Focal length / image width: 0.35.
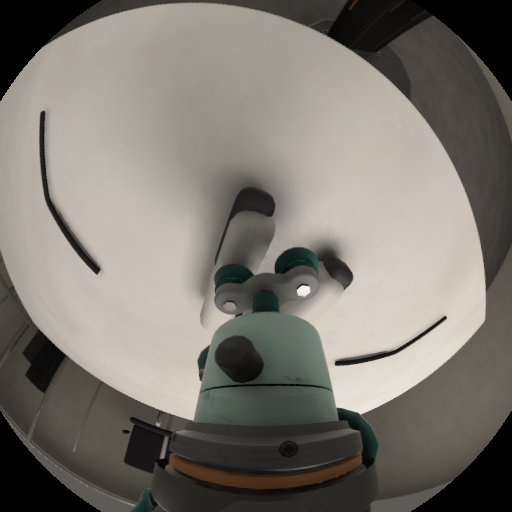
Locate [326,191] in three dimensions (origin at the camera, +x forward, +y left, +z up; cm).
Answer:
(16.5, -7.1, 6.5)

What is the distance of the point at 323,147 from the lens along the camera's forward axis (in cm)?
14.4

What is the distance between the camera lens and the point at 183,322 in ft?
0.873

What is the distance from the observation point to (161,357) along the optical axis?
342mm

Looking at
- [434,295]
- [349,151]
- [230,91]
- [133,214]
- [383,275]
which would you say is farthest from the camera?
[434,295]

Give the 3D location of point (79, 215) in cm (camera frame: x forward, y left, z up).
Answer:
(17.8, 27.3, 6.3)

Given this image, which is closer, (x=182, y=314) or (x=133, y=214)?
(x=133, y=214)

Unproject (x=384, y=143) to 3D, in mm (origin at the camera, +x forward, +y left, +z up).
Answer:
(132, -138, 121)

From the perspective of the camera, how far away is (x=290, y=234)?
0.189 metres

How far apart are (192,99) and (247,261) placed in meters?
0.169

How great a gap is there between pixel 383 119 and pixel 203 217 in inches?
8.99

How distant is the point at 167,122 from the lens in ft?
0.433

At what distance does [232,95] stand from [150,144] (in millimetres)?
98

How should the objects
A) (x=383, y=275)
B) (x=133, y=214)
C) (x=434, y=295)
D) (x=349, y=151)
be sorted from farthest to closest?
(x=434, y=295), (x=383, y=275), (x=133, y=214), (x=349, y=151)

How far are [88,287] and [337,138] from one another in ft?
1.537

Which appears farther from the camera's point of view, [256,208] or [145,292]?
[145,292]

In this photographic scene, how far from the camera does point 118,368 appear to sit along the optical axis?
46.1 centimetres

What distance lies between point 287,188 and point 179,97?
0.149 metres

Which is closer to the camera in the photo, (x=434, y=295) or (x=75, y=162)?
(x=75, y=162)

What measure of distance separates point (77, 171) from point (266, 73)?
273mm

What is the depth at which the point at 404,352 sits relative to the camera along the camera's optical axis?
1.112 ft

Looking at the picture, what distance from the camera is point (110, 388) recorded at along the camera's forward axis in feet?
7.489

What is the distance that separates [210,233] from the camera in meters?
0.191
